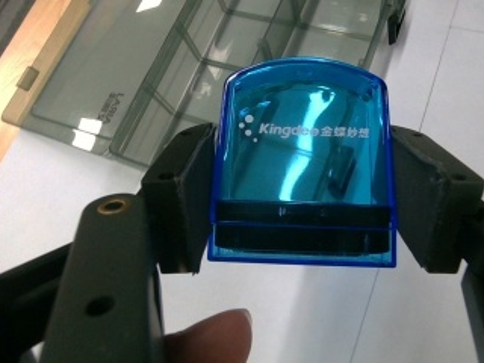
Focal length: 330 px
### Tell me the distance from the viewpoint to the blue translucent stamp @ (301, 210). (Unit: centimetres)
9.2

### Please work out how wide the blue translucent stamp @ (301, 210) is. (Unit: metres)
0.051

